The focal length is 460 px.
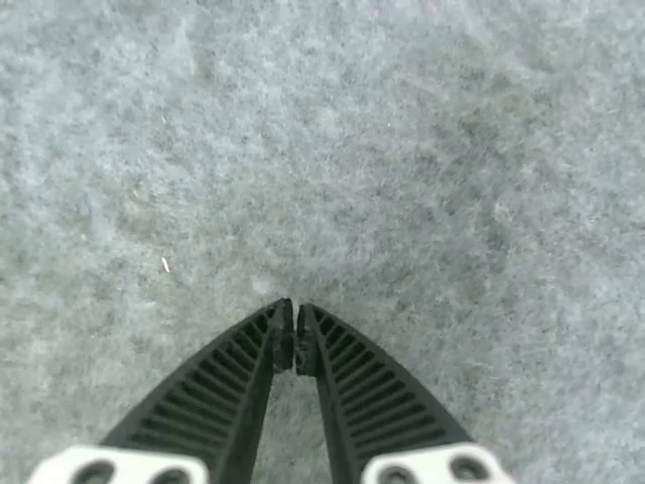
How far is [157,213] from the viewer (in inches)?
5.16

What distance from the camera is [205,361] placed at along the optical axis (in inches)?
3.96

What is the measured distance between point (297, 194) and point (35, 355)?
0.277ft

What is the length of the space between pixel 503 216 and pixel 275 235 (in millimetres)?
75

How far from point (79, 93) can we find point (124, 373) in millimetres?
80

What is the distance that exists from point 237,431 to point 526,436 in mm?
108

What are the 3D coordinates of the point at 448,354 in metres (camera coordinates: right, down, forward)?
(0.041, 0.037, 0.144)

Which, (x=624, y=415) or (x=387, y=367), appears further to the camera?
(x=624, y=415)

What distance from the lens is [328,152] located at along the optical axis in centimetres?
14.1

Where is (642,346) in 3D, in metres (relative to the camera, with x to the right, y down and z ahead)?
(0.111, 0.037, 0.157)

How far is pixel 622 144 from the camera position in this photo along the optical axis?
0.160 meters

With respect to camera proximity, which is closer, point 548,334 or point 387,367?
point 387,367

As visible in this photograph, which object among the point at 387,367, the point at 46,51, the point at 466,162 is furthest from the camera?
the point at 466,162

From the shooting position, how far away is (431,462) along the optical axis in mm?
73

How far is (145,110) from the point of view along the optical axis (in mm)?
132

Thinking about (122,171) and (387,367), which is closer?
(387,367)

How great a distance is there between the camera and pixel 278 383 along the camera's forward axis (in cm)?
13.4

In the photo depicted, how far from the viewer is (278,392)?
0.441ft

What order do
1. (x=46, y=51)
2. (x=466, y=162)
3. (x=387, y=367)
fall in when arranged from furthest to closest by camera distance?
(x=466, y=162) > (x=46, y=51) > (x=387, y=367)

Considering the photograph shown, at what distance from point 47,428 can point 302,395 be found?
0.069 metres

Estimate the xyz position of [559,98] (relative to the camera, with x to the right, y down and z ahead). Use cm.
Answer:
(8.3, -4.7, 15.7)

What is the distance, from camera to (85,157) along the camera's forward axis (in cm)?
12.9

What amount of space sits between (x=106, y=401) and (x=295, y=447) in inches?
2.15
